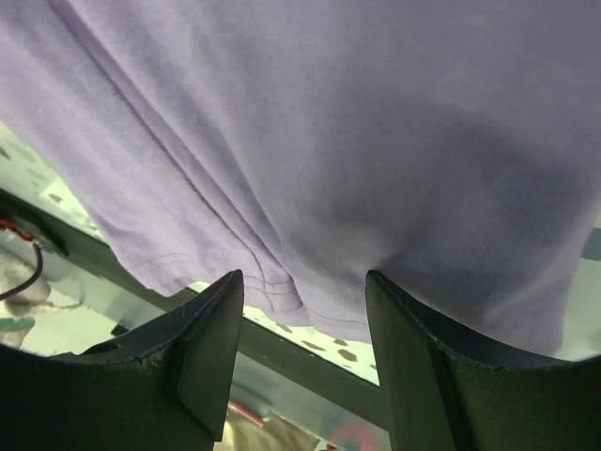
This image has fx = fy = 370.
| the cloth at (303, 145) depth along approach from the gripper tips (cm) | 0.7 |
